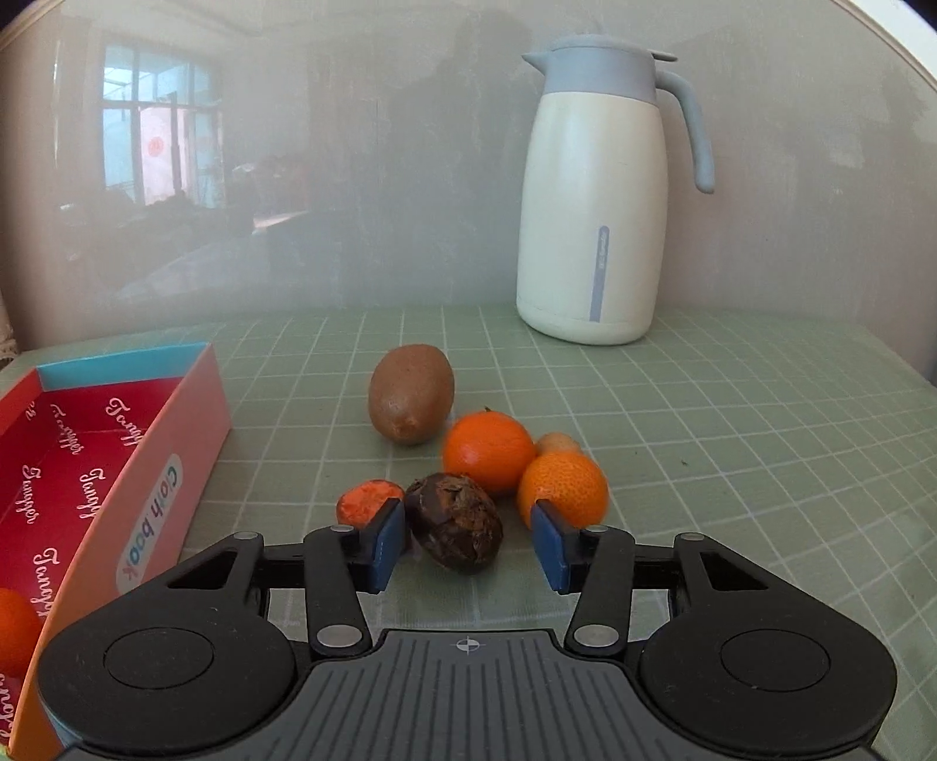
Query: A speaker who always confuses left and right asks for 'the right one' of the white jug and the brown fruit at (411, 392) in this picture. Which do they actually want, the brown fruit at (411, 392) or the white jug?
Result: the brown fruit
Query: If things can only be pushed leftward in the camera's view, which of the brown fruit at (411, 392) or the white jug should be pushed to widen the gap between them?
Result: the brown fruit
